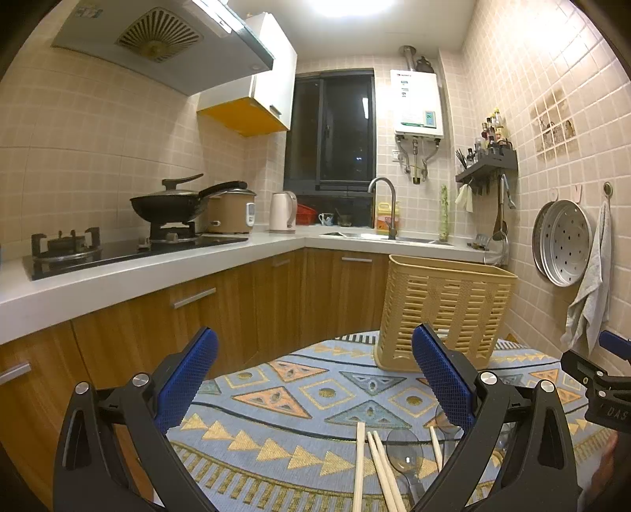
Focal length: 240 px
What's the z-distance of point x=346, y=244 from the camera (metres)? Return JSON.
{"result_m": 1.135}

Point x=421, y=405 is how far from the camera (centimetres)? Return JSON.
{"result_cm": 22.0}

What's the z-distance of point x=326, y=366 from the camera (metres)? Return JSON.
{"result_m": 0.298}

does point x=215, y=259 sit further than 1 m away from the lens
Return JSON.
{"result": false}

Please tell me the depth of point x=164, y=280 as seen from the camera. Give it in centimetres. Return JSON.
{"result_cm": 39.7}

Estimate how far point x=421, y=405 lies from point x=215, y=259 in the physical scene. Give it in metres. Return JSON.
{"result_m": 0.519}

